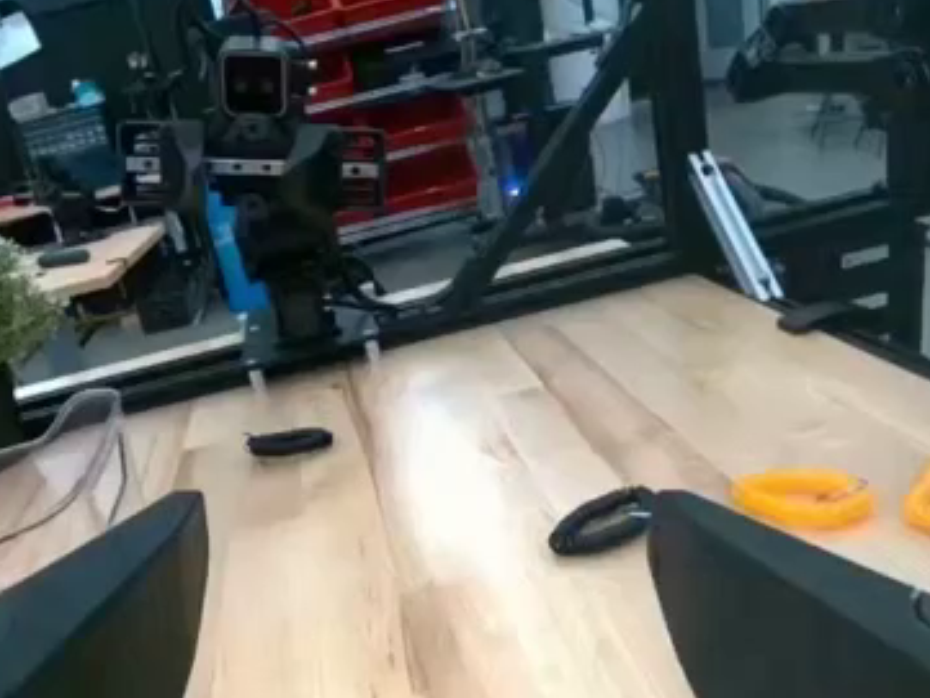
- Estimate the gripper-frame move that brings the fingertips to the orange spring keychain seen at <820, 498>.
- Go 9 inches right, 5 inches down and 11 inches forward.
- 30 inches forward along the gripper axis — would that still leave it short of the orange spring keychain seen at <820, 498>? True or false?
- false
